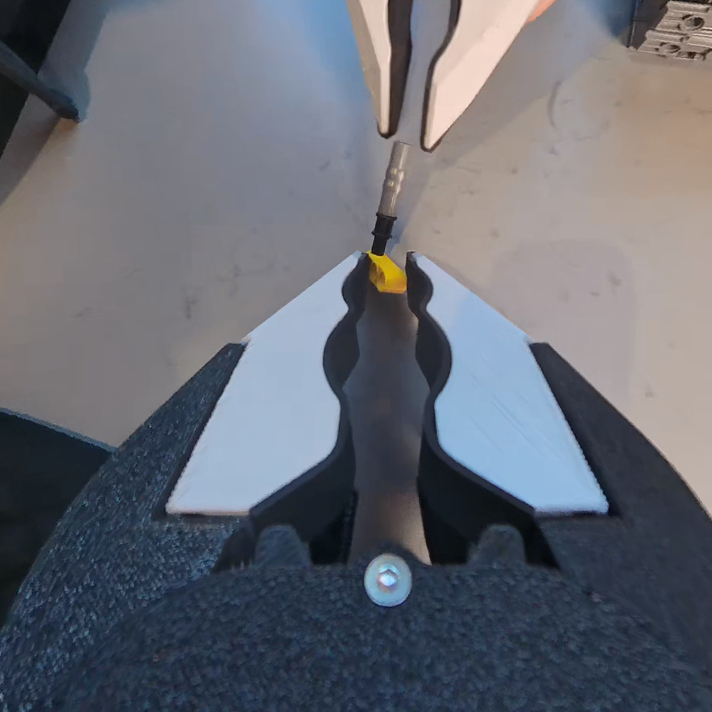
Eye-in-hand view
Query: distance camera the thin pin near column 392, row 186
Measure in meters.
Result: about 0.141 meters
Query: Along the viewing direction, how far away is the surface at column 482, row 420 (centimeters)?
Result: about 7.7 centimeters
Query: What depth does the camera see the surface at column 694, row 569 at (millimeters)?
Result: about 57 millimeters
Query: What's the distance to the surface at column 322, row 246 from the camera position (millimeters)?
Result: about 163 millimeters
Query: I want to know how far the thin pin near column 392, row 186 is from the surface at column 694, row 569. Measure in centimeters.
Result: about 12.5 centimeters
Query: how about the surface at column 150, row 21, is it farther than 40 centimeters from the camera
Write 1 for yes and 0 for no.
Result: 0
